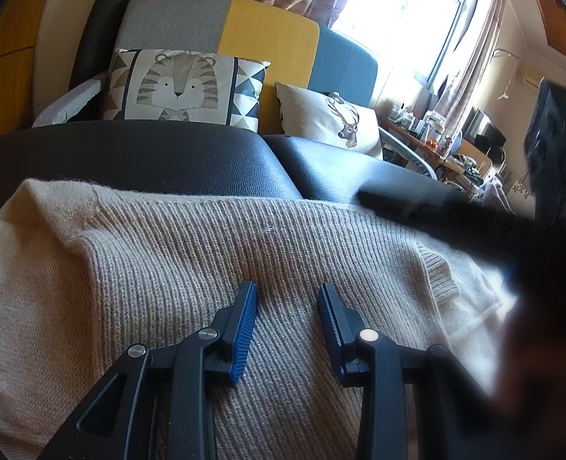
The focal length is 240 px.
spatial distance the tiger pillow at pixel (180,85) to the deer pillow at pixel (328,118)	50 centimetres
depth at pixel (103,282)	8 centimetres
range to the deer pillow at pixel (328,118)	77 centimetres
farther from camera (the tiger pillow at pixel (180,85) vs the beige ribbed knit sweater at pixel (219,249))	the tiger pillow
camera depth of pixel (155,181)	20 centimetres
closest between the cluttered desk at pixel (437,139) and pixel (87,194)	pixel (87,194)
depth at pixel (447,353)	6 centimetres
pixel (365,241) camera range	16 centimetres
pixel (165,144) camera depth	25 centimetres
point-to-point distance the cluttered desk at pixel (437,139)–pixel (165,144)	151 centimetres
